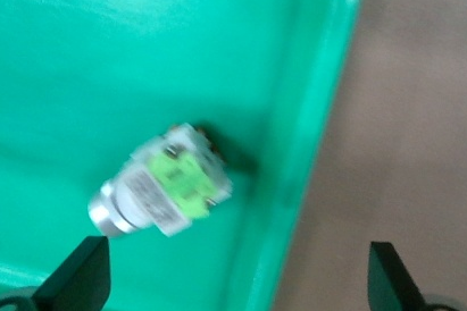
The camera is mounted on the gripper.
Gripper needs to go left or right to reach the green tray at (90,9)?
Left!
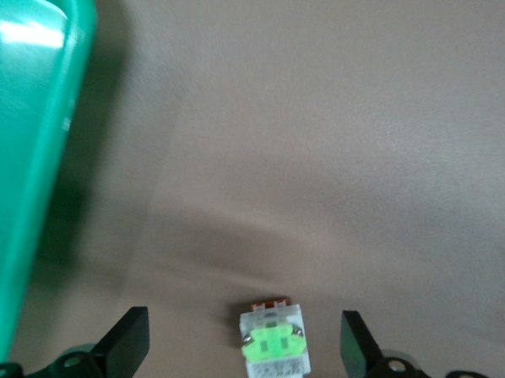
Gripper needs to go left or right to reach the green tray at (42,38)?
Left!
